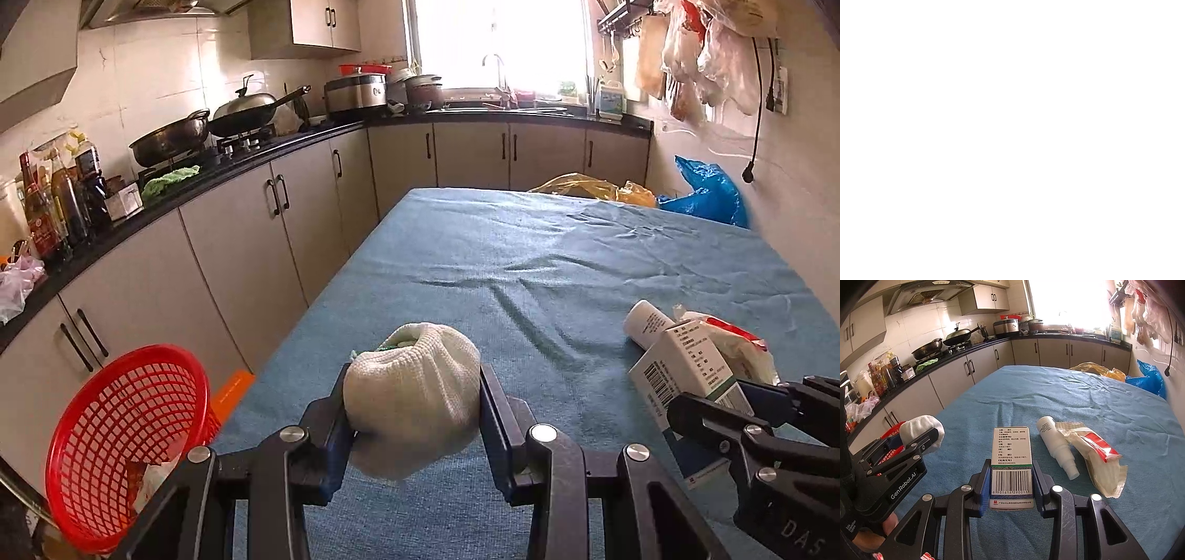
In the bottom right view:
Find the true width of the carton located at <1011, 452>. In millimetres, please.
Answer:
~33 mm
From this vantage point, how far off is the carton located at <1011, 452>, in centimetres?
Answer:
~11.3 cm
